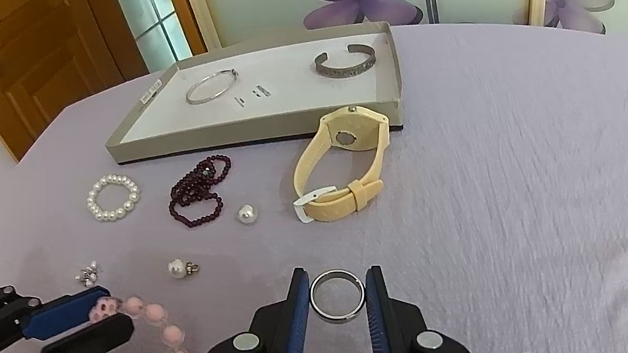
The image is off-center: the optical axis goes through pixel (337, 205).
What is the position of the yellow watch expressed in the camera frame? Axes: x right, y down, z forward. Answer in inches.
[0.3, -1.8, 9.0]

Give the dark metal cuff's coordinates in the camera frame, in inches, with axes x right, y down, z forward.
[1.2, -5.3, 12.9]

